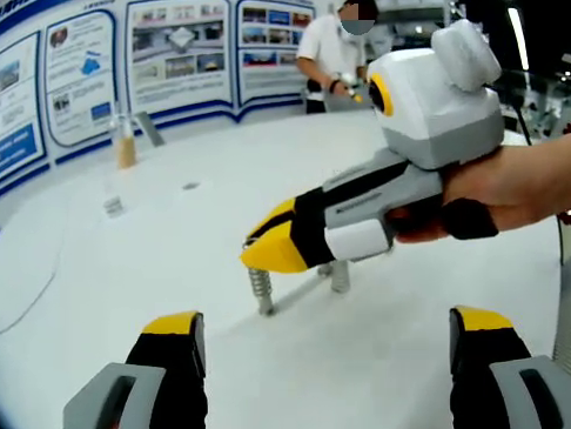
### Is point 395,136 set back farther from the camera than point 234,253? (Y/N)
N

### Is point 306,355 set back farther from the camera than point 467,121? (Y/N)
Y

### Is point 409,348 set back farther from the camera than point 192,112? (Y/N)
N

### What's the camera's distance to point 234,315? Measure in centimeters.
21.0 centimetres

### How far do you reckon point 395,136 is from point 467,121? Measure in centimeters.
5.0 centimetres

